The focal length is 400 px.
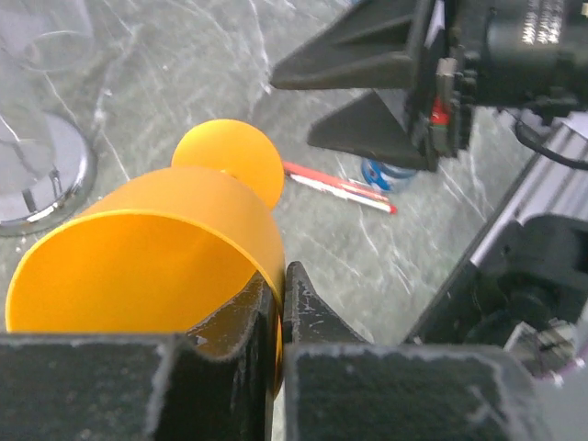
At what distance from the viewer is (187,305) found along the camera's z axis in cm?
16.9

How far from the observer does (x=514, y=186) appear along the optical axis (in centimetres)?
50.4

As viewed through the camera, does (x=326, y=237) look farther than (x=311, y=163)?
No

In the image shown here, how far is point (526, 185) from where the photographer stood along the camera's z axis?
506mm

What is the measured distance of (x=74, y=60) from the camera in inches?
19.56

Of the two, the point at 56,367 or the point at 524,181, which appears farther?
the point at 524,181

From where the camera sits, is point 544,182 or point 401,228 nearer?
point 401,228

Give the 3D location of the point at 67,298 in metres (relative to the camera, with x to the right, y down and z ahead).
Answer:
(-0.078, 0.027, 0.136)

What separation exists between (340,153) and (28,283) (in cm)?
40.7

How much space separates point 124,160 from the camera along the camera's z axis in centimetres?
45.5

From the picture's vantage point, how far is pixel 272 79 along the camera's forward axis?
0.210 m

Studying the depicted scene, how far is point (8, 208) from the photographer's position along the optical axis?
0.401m

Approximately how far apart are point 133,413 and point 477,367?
0.028 metres

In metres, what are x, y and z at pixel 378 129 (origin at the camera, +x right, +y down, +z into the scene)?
(0.053, -0.057, 0.247)

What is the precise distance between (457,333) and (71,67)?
551 millimetres

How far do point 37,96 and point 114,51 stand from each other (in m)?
0.107

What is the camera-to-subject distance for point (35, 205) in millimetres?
407

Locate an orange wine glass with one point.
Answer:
(152, 248)
